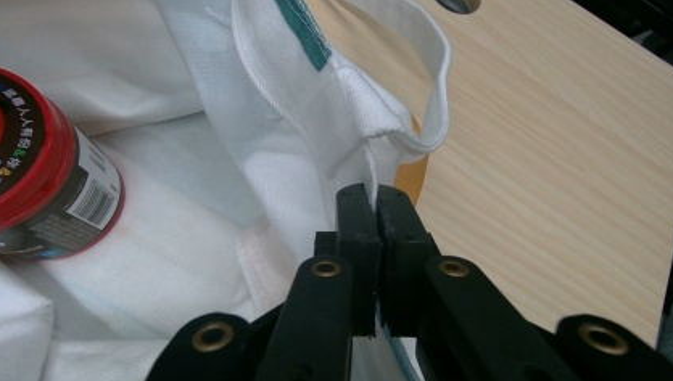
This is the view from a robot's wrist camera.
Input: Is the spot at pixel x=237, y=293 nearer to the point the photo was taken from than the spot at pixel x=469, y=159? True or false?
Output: True.
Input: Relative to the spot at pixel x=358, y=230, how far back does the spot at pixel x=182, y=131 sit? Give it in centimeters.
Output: About 13.6 cm.
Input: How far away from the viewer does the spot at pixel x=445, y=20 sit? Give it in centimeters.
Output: About 29.9 cm.
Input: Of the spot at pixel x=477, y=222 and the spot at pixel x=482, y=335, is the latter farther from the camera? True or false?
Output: False.
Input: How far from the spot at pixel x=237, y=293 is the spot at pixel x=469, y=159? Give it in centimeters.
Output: About 18.1 cm.
